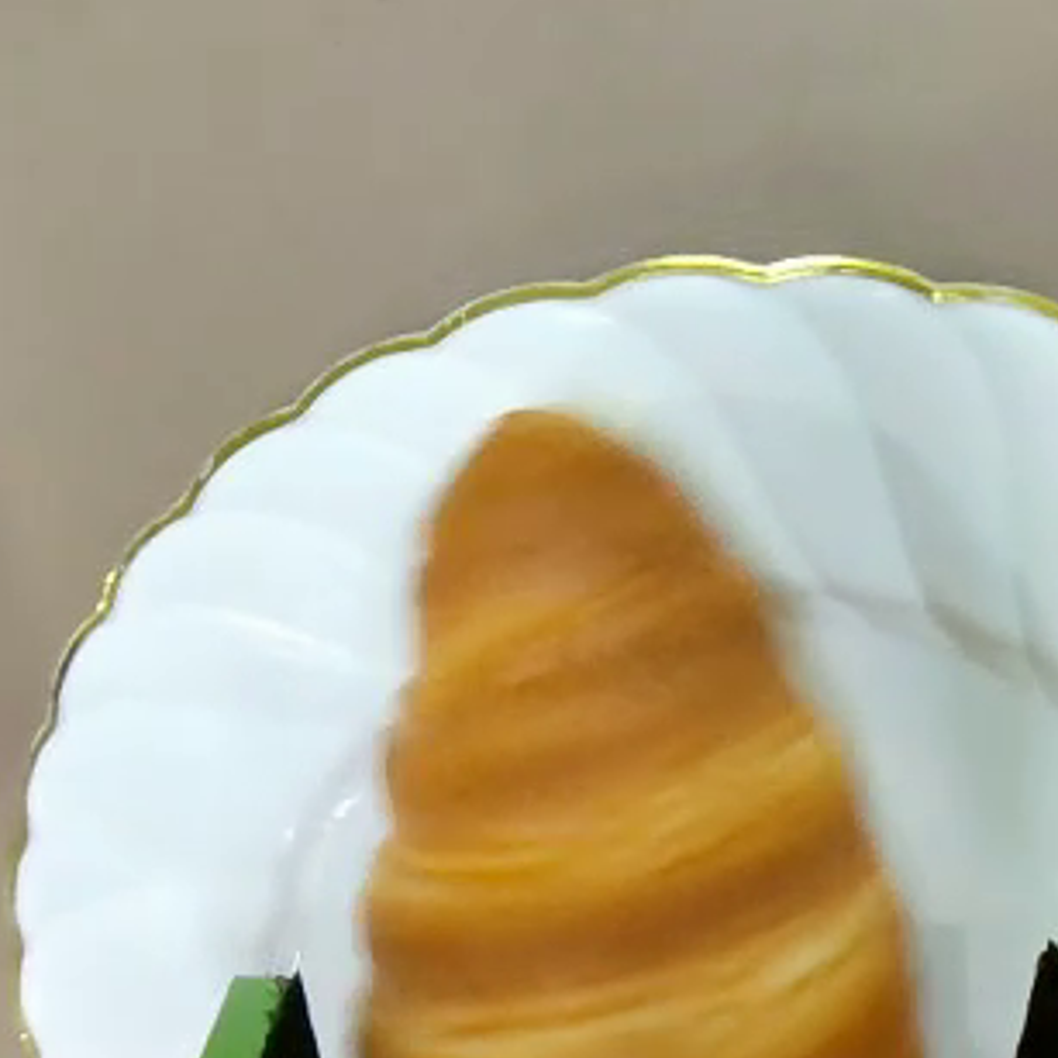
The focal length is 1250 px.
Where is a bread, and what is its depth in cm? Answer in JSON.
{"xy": [642, 1045], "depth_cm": 11.9}
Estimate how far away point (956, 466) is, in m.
0.137
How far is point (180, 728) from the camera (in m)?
0.164
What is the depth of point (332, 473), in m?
0.150
